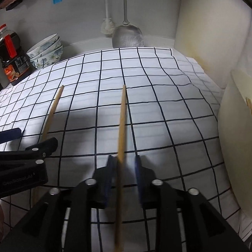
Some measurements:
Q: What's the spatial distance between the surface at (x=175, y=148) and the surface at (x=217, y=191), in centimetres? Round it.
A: 8 centimetres
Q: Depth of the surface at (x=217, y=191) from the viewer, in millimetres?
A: 96 millimetres
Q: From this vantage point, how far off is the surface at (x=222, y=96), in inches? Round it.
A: 8 inches
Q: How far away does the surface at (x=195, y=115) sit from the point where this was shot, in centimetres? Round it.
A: 16 centimetres
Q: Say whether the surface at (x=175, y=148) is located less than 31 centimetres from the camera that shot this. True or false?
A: True
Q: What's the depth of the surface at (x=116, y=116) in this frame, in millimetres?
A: 165 millimetres
